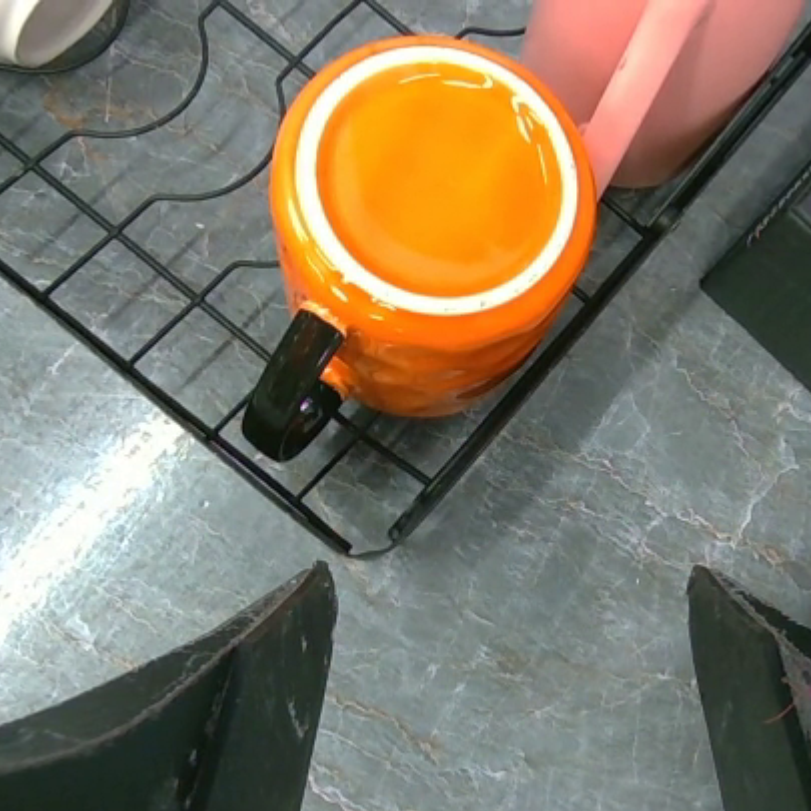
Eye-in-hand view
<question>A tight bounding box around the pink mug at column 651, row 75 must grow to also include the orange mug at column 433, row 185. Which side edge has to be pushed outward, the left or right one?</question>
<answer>Left</answer>
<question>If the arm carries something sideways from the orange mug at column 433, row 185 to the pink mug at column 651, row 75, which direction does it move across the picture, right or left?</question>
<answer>Right</answer>
